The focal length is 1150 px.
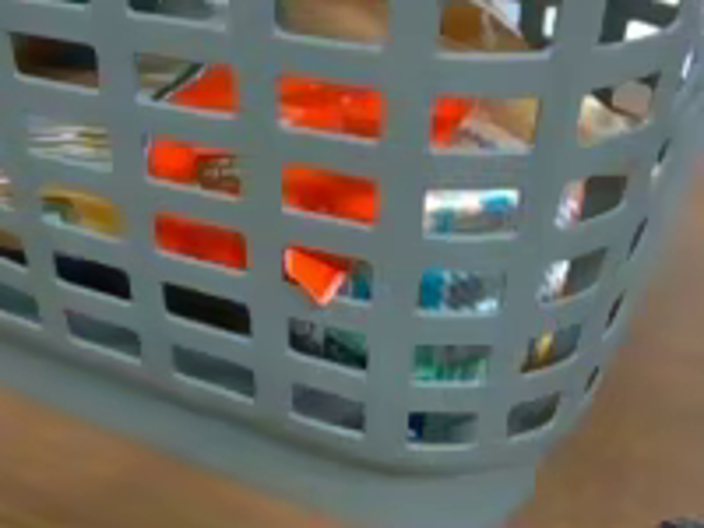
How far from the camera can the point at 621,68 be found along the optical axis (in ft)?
0.820

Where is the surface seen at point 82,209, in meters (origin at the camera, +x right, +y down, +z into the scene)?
(-0.075, -0.015, 0.312)

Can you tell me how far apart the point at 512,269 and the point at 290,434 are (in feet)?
0.292

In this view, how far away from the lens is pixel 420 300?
0.286 meters

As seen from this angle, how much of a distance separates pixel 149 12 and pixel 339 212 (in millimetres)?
66

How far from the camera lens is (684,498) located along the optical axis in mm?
375

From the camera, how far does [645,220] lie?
31.0 centimetres

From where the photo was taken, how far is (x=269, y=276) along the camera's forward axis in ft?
0.956

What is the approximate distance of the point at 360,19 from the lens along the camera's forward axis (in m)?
0.247

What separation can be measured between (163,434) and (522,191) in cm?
15.5

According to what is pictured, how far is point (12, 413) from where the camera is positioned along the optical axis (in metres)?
0.381

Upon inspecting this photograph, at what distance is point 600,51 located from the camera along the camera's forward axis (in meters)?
0.242

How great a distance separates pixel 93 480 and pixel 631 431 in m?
0.171

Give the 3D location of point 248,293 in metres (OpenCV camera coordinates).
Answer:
(-0.028, 0.008, 0.299)

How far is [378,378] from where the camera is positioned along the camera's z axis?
300 millimetres

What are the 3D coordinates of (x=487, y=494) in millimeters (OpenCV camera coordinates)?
(35, 63, 343)

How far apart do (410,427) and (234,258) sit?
6.4cm
